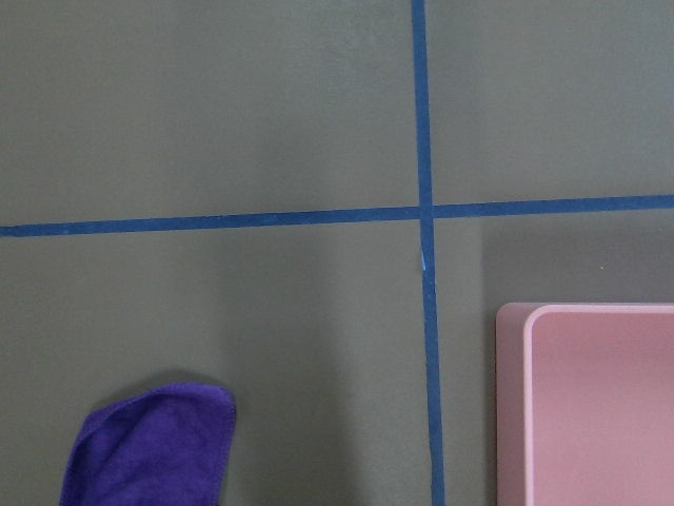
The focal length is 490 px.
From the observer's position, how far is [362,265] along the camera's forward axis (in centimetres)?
37.5

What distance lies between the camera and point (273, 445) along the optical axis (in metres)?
0.382

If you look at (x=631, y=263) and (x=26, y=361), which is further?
(x=26, y=361)

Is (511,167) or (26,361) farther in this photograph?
(26,361)

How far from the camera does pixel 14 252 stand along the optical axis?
0.398 meters

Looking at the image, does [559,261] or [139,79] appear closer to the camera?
[559,261]

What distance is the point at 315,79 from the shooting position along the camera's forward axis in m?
0.377

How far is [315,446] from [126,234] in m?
0.224

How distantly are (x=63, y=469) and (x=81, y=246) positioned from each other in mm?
184

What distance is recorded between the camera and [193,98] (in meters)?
0.385

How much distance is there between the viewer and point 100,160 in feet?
1.283

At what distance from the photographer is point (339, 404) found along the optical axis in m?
0.377

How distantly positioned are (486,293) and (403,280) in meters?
0.062

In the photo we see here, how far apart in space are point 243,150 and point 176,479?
10.21 inches

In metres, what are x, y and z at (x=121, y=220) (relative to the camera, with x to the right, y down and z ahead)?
(-0.174, -0.024, 0.390)

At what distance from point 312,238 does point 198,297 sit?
0.102m

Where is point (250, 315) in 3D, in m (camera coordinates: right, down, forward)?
(-0.069, 0.051, 0.383)

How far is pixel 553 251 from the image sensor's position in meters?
0.364

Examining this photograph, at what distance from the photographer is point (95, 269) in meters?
0.392

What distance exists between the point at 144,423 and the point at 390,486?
196mm

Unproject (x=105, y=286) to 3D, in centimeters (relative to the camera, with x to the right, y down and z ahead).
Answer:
(-18.7, 2.8, 39.2)
